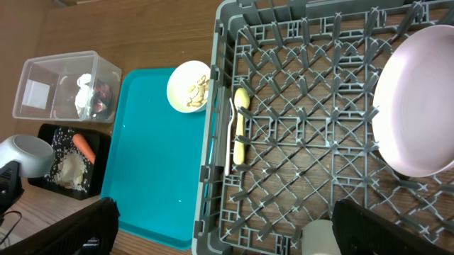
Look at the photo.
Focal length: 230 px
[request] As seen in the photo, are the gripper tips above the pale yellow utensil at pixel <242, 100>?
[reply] No.
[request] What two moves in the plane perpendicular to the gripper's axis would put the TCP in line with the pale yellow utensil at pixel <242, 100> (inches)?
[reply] It's 1.3 in to the right and 2.9 in down.
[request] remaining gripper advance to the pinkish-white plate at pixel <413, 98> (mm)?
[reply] About 225 mm.
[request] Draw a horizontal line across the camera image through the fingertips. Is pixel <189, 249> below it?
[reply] Yes.
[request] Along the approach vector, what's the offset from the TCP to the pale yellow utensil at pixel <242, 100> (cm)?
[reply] About 37.5 cm, forward only.
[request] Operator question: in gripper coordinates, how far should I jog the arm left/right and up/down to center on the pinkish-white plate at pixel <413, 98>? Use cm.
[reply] The in-plane displacement from the gripper axis to the pinkish-white plate at pixel <413, 98> amounts to 25.3 cm to the right and 2.1 cm down.
